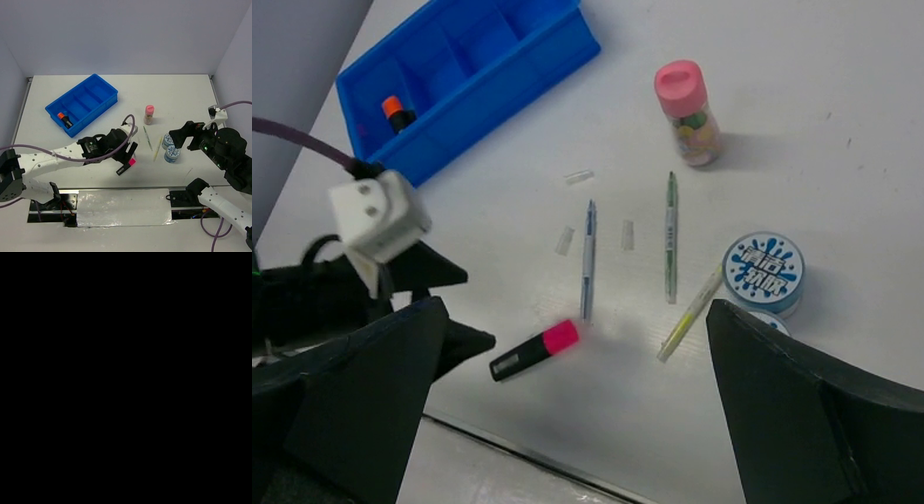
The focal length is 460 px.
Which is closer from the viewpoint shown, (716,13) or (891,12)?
(891,12)

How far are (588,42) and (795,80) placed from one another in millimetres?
254

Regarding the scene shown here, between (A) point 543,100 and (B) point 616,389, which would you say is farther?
(A) point 543,100

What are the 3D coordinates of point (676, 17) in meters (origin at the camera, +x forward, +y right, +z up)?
(0.572, 0.112, 0.295)

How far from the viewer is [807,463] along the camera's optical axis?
0.262ft

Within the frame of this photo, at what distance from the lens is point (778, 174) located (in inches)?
17.97

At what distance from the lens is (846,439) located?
0.221 feet

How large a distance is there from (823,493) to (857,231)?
399 mm

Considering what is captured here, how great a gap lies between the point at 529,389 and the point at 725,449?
202 mm

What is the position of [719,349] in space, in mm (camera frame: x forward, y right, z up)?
(136, 39, -29)

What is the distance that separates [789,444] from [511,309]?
1.496 feet

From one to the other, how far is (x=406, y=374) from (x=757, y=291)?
0.991ft

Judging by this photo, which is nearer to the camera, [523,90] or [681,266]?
[681,266]

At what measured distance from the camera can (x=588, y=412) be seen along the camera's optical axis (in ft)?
1.484

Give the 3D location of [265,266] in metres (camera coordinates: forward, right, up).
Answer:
(0.720, -0.507, -0.023)

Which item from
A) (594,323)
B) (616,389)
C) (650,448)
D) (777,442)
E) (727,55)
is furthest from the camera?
(727,55)

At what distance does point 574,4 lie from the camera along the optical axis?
0.529 m

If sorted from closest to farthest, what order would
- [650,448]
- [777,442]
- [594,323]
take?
[777,442] → [650,448] → [594,323]

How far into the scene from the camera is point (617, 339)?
1.526 ft

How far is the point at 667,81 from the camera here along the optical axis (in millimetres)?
391

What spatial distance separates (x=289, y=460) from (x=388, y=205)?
0.677 ft

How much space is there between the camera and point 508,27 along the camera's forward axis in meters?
0.677

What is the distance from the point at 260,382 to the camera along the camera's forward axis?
80 millimetres
